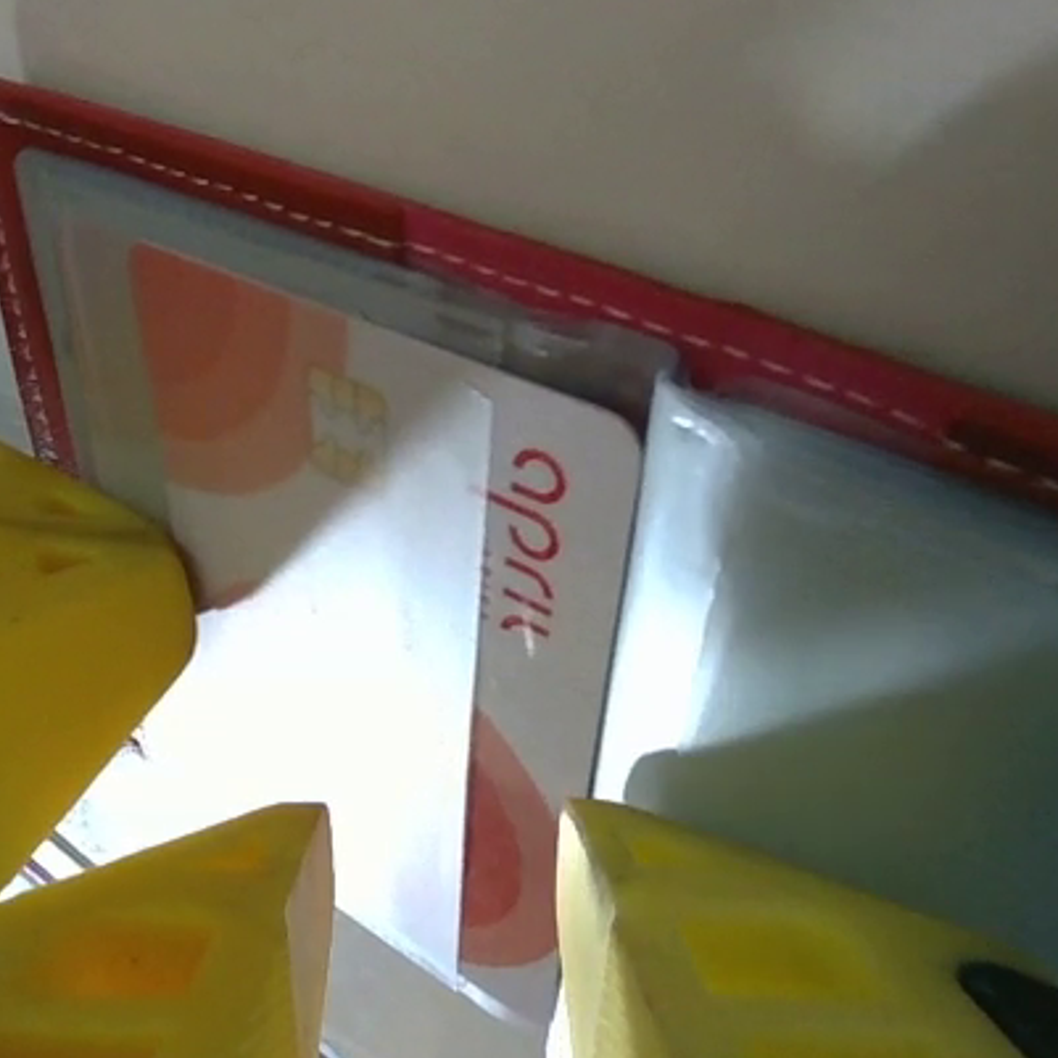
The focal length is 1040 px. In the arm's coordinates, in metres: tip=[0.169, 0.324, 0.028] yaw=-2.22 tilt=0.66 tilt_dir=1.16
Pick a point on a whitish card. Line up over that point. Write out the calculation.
Whitish card: pixel (492, 563)
Going straight down, the gripper lands at: (519, 772)
Gap right in the image ≈ -0.005 m
Gap up in the image ≈ 0.024 m
Image right, in the arm's axes = (cos(yaw), sin(yaw)) = (cos(-2.22), sin(-2.22)) = (-0.605, -0.797)
Image up, in the arm's axes = (-sin(yaw), cos(yaw)) = (0.797, -0.605)
Move = gap right × image right + gap up × image up = -0.005 × (-0.605, -0.797) + 0.024 × (0.797, -0.605) = (0.022, -0.011) m
New position = tip + move = (0.169, 0.324) + (0.022, -0.011) = (0.191, 0.313) m
Distance to move = √(0.022² + (-0.011)²) = 0.025 m
Lined up before moving (within 0.02 m)? 0.025 ≥ 0.02, so no
